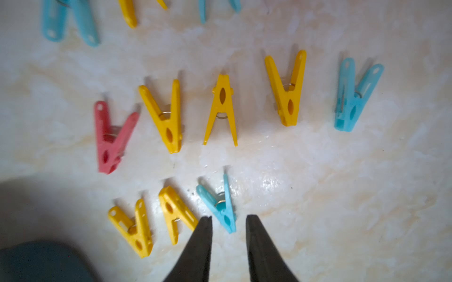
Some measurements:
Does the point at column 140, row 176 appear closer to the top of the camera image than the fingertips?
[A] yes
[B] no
[A]
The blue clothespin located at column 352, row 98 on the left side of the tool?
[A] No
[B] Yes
[A]
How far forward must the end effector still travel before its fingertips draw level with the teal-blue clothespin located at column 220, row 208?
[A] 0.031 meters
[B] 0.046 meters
[B]
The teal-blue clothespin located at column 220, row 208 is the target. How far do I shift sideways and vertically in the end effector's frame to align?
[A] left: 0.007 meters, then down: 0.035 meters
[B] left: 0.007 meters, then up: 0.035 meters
[A]
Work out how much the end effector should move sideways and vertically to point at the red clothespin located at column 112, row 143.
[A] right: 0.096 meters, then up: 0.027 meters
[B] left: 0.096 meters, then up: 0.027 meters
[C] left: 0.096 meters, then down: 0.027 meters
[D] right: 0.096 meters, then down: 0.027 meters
[B]
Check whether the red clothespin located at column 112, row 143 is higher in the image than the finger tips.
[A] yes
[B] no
[A]
